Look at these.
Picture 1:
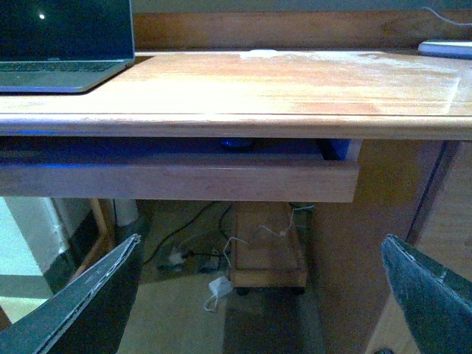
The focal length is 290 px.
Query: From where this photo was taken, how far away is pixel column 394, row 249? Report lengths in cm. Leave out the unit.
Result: 9.5
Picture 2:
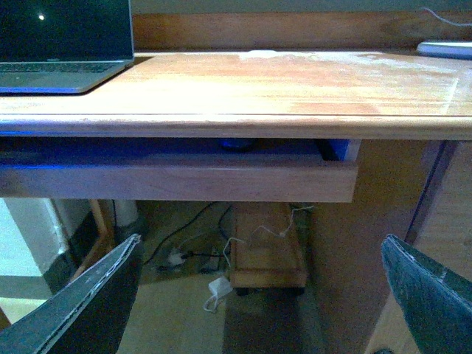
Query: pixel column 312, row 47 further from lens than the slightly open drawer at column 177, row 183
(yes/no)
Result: yes
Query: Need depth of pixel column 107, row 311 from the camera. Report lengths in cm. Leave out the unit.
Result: 7.8
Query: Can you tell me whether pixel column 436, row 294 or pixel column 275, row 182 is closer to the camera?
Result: pixel column 436, row 294
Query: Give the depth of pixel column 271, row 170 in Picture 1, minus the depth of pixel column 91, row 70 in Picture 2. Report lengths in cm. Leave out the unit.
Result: -11.0
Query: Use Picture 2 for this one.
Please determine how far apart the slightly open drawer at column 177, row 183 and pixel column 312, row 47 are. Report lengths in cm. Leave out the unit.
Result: 57.3
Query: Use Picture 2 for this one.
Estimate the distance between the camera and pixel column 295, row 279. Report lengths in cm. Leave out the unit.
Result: 104.7
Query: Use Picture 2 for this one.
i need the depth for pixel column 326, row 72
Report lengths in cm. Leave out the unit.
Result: 49.5
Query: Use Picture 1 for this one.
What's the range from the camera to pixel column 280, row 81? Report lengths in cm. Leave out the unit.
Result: 43.8
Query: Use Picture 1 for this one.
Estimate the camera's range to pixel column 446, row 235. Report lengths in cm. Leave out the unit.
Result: 40.0
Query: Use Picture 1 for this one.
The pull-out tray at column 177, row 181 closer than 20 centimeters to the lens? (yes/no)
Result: no
